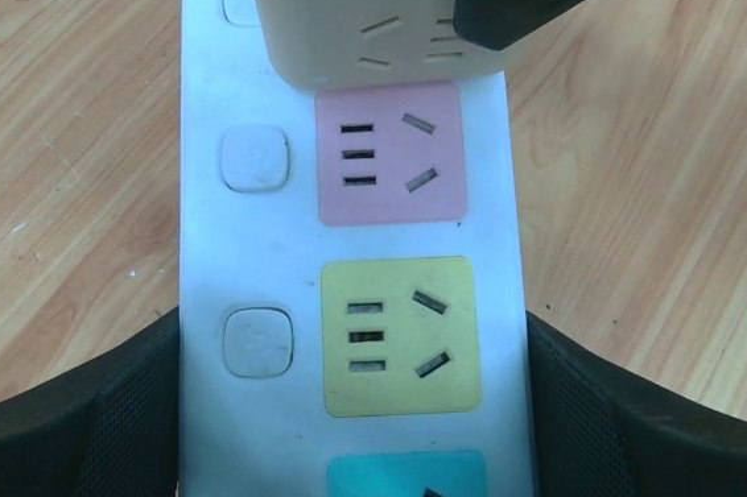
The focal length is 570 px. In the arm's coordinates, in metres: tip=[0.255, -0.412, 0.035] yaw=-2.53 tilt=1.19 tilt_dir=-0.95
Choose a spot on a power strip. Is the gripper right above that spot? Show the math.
Power strip: at (358, 422)
Going straight down, the gripper lands at: (363, 320)
Gap right in the picture: about 0.000 m
Gap up in the picture: about -0.027 m
Picture right, in the arm's axes = (cos(yaw), sin(yaw)) = (cos(-2.53), sin(-2.53)) = (-0.819, -0.574)
Picture up, in the arm's axes = (-sin(yaw), cos(yaw)) = (0.574, -0.819)
Move = gap right * picture right + gap up * picture up = 0.000 * (-0.819, -0.574) + (-0.027) * (0.574, -0.819) = (-0.015, 0.022) m
Goal = tip + move = (0.255, -0.412) + (-0.015, 0.022) = (0.240, -0.390) m
Distance to move = sqrt((-0.015)^2 + 0.022^2) = 0.027 m
Lined up (within 0.02 m)? 0.027 >= 0.02, so no
